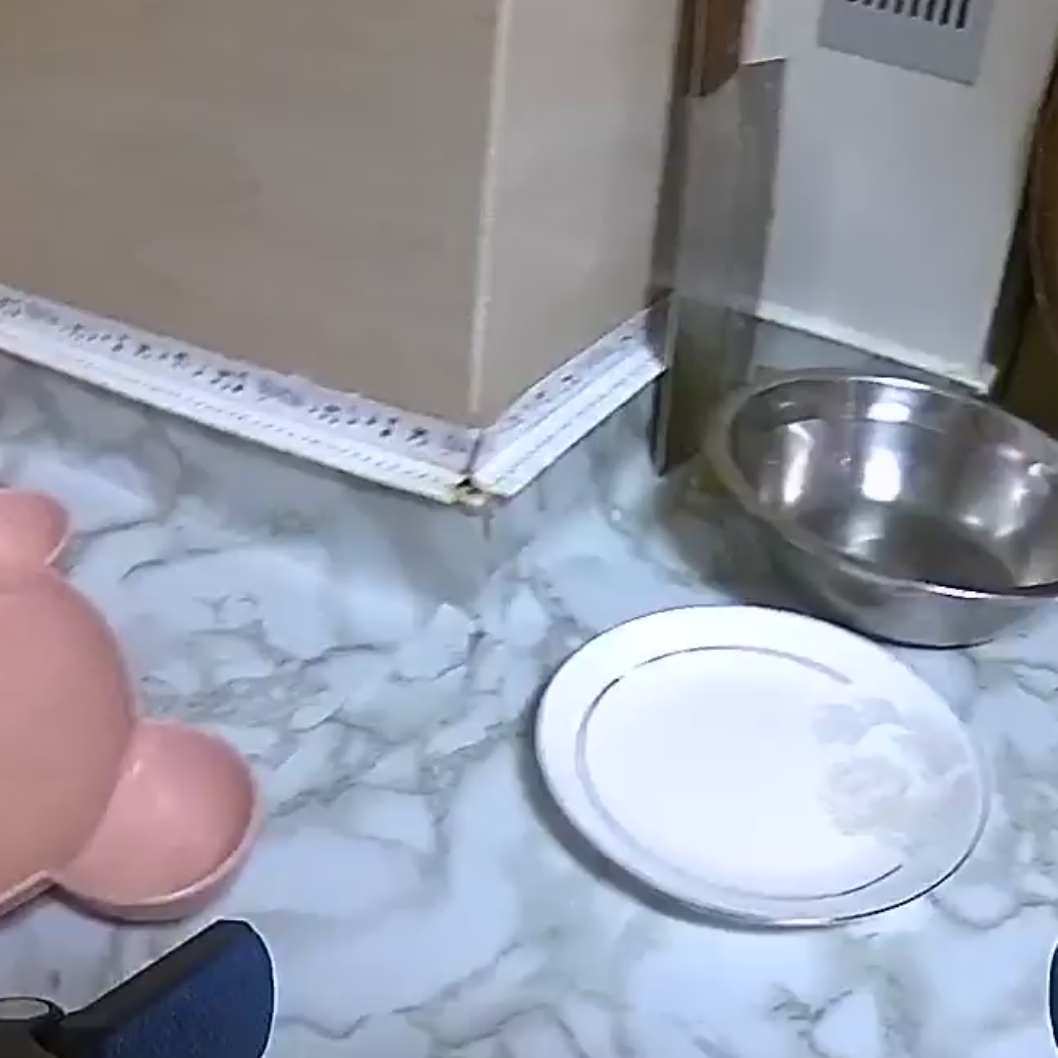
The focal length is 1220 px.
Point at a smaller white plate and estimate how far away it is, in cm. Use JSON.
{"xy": [772, 772], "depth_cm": 42.0}
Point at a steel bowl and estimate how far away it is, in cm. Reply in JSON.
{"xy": [924, 516], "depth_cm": 57.2}
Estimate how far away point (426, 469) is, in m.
0.451
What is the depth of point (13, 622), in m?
0.407
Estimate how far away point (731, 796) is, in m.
0.410
